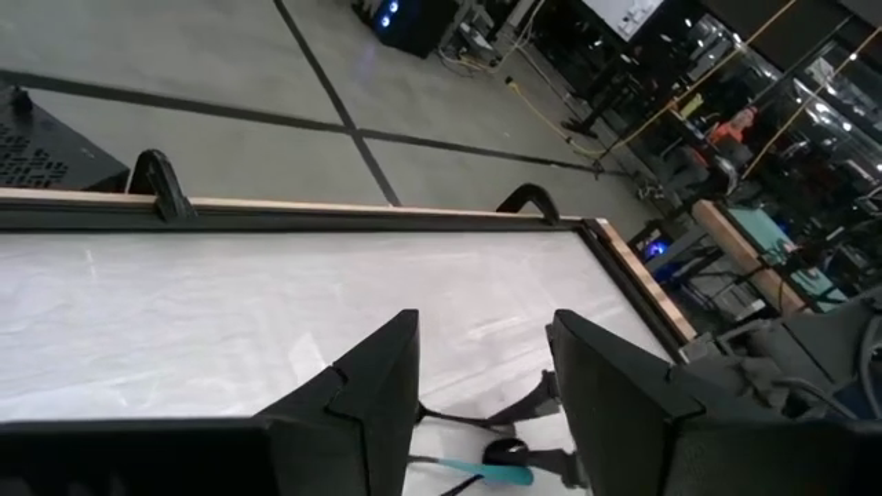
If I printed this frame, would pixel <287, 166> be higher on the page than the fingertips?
yes
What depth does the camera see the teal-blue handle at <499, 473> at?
0.394 m
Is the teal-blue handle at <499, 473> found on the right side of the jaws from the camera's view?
yes
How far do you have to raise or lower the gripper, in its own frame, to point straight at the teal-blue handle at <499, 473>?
down 0.263 m
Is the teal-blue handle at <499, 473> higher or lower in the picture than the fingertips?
lower
